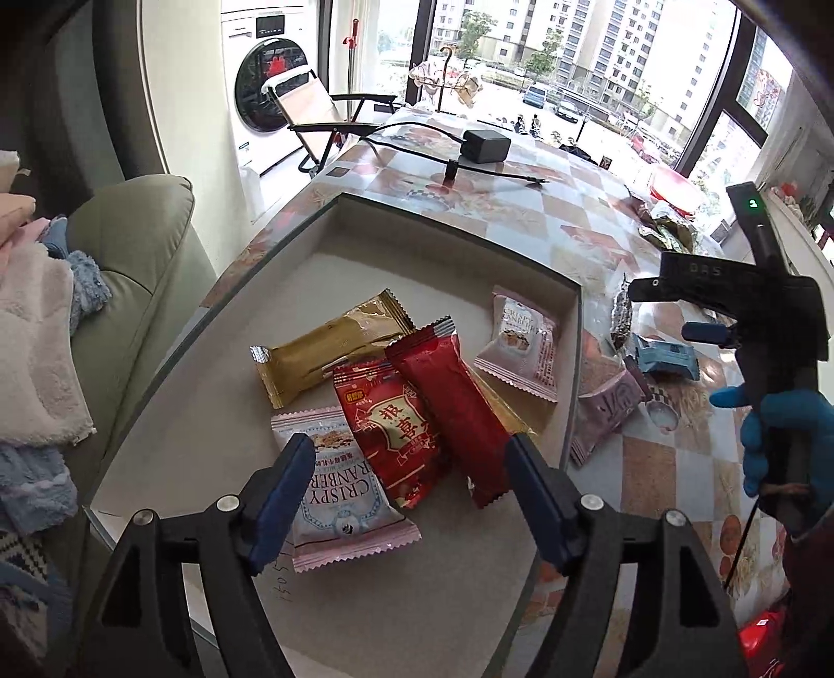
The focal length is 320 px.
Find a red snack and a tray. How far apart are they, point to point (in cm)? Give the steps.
Red snack: at (427, 356), depth ≈ 15.8 cm
Tray: at (436, 606), depth ≈ 12.2 cm
Gap in the image plane ≈ 12.2 cm
Depth gap = 15.8 - 12.2 = 3.6 cm
Total distance = sqrt(gap in the image plane^2 + depth gap^2) = sqrt(12.2^2 + 3.6^2) = 12.7 cm
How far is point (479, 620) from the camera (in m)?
0.119
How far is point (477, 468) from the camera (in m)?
0.136
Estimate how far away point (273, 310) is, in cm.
20.3
